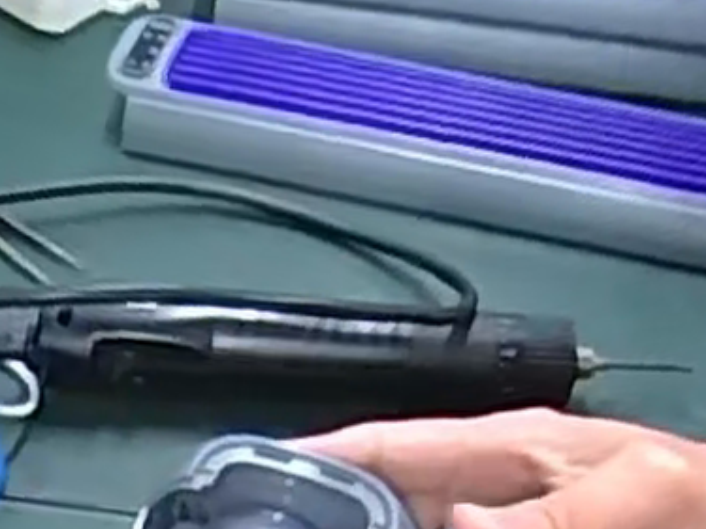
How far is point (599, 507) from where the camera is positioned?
0.38 m

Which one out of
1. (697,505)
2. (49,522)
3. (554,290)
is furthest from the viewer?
(554,290)

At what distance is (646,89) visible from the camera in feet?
2.21

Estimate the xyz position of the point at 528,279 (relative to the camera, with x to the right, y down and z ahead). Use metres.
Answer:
(0.075, 0.007, 0.598)

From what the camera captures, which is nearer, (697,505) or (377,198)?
(697,505)

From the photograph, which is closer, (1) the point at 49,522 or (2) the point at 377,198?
(1) the point at 49,522

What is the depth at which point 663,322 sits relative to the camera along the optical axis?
1.888 ft

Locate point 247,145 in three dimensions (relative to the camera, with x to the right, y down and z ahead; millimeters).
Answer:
(-47, -52, 631)

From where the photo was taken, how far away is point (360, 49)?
26.15 inches

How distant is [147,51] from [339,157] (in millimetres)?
103

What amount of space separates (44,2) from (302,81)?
0.14m

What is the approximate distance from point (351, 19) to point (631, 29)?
5.26 inches

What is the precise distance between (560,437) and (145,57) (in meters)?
0.31

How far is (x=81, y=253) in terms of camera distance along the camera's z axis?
59.0 centimetres

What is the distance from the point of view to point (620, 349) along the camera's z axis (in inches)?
21.40

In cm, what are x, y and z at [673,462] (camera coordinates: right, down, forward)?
(9.1, 5.6, 39.3)

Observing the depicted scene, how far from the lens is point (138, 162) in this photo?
2.054 ft

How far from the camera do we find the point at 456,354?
52.1cm

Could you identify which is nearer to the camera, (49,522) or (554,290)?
(49,522)

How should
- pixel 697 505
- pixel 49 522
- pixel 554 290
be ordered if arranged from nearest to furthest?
1. pixel 697 505
2. pixel 49 522
3. pixel 554 290

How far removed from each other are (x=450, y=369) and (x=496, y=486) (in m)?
0.10

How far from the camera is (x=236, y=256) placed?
59.1 cm

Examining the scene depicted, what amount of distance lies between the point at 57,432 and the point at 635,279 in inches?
9.73
